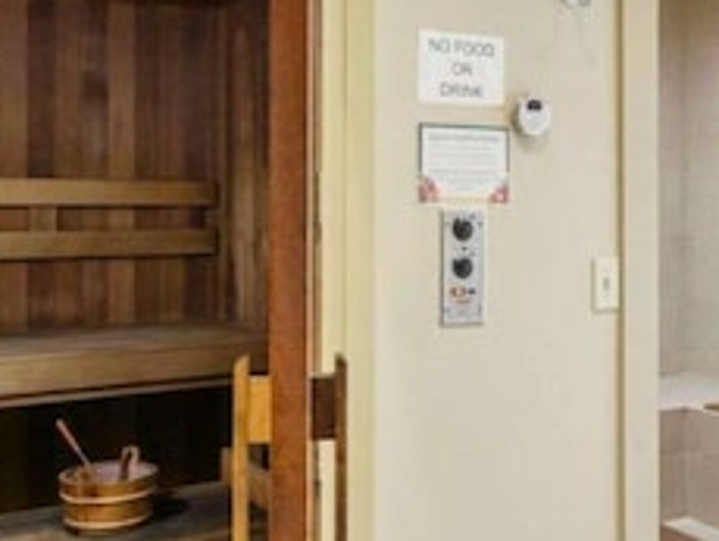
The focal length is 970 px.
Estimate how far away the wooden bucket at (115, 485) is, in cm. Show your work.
Edges: (58, 489), (160, 489)
True size ≈ 27.8 cm
Size in pixels = 160 − 58 = 102 px
Distance from the camera = focal length × true size / size in pixels = 970 × 27.8 / 102 = 264.4 cm
